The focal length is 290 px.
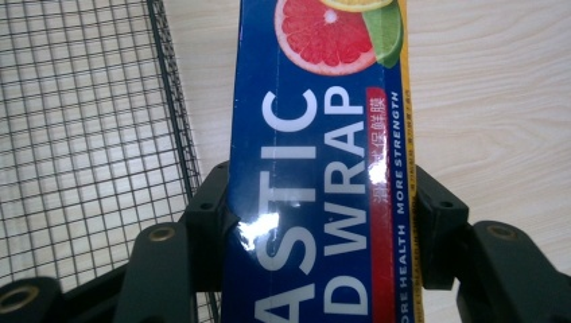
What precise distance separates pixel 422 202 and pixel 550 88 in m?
0.34

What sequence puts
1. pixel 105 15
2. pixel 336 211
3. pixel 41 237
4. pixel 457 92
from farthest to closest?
pixel 457 92
pixel 105 15
pixel 41 237
pixel 336 211

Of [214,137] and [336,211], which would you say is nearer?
[336,211]

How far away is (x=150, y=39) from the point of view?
0.815ft

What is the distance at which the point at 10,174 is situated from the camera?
0.728ft

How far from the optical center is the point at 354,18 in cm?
8.4

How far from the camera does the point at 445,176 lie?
0.907ft

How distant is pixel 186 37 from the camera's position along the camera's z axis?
0.25 metres

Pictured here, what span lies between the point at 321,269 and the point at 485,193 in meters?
0.28

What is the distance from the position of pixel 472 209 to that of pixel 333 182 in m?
0.27

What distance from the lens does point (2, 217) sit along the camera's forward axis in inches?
8.57

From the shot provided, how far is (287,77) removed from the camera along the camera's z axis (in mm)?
80

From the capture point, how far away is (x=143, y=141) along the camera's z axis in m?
0.24

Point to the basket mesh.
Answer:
[86,135]

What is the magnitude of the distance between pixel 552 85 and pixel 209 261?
0.39 m

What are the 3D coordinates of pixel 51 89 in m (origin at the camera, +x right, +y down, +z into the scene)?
(-0.187, -0.058, 0.232)

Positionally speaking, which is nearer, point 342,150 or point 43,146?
point 342,150

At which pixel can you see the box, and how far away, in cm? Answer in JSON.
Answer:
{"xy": [319, 162], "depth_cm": 7.5}

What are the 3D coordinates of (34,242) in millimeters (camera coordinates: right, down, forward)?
(-191, 62, 220)
